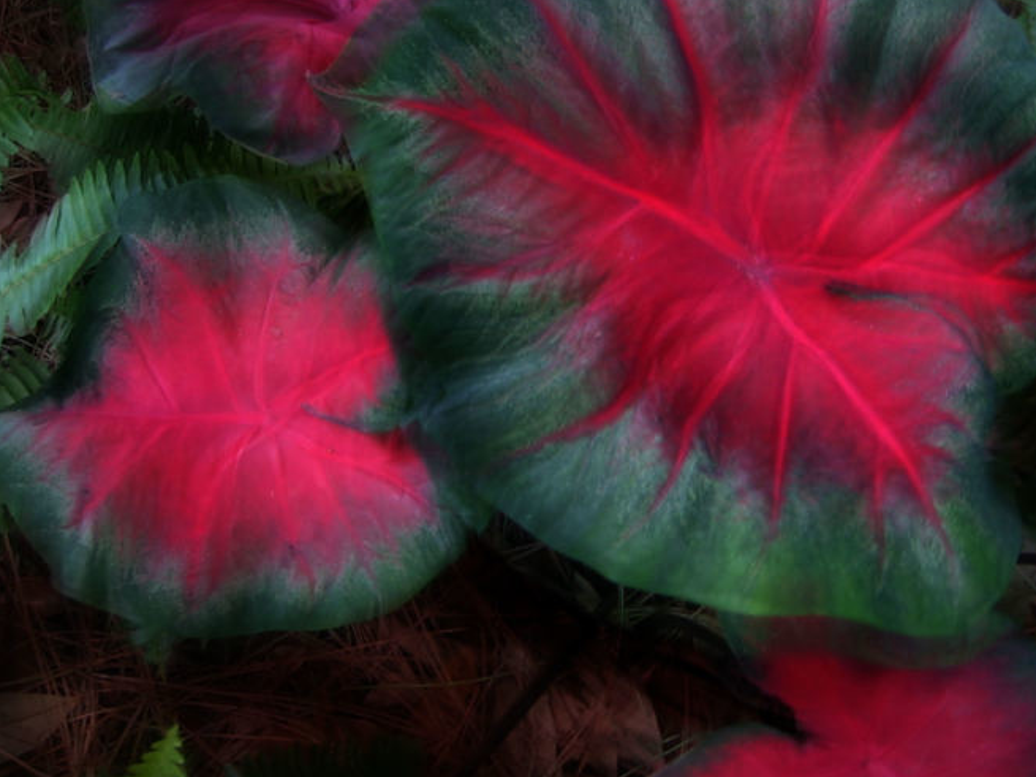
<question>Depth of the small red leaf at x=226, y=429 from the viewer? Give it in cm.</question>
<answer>60.9</answer>
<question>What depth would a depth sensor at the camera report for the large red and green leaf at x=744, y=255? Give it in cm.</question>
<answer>55.5</answer>
